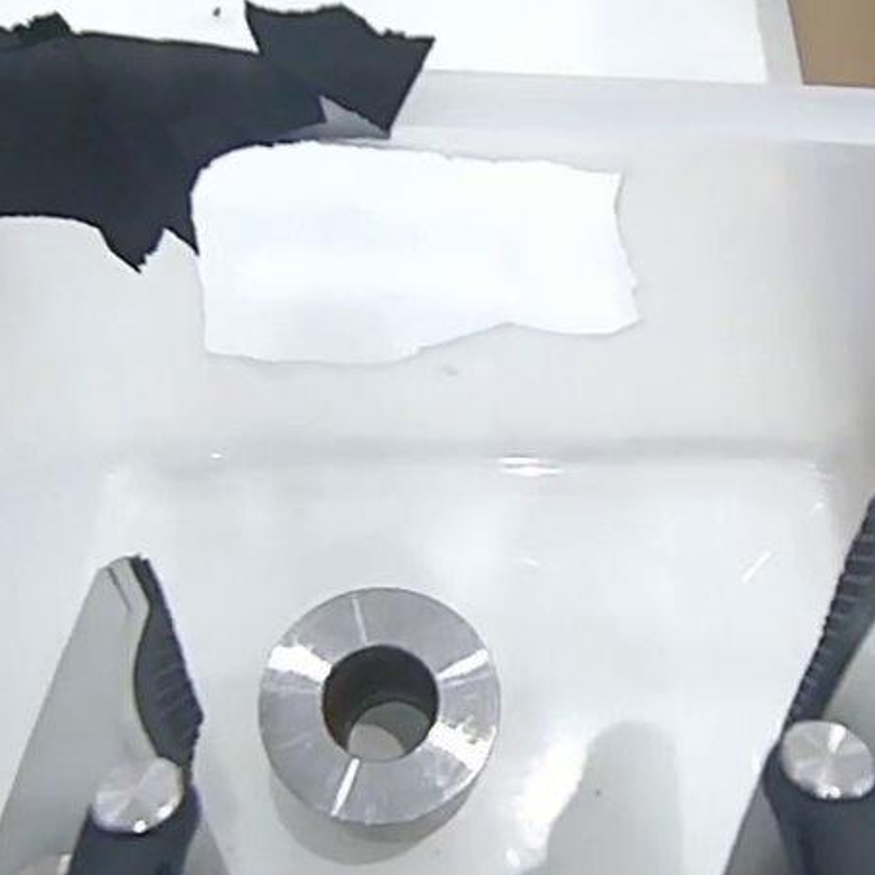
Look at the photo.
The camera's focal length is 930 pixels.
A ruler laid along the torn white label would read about 0.071 m.
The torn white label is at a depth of 0.155 m.
